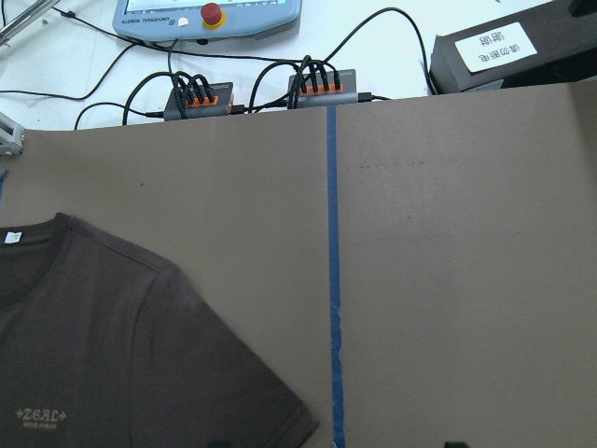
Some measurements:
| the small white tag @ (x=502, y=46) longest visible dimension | 7.5 centimeters |
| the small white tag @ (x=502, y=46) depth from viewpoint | 49.1 centimeters |
